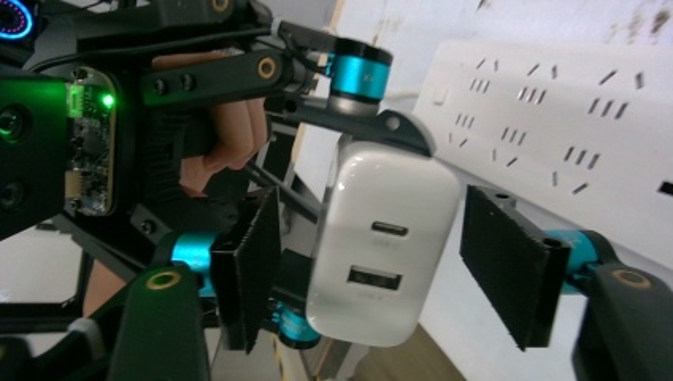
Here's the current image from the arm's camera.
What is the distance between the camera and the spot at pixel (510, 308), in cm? 8.5
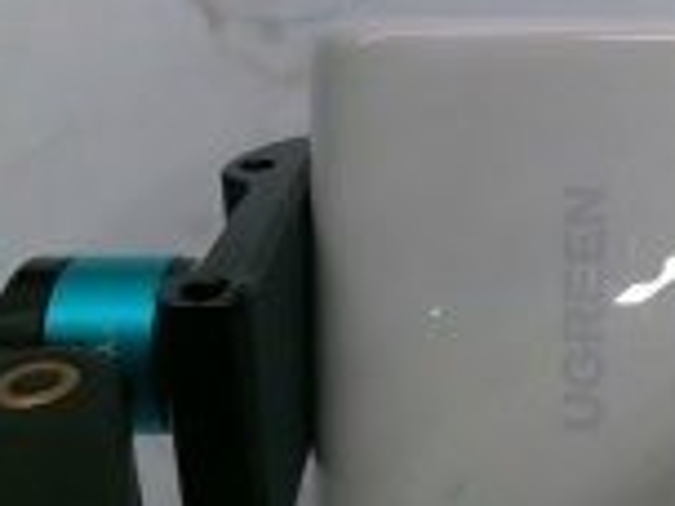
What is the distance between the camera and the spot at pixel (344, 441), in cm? 9.2
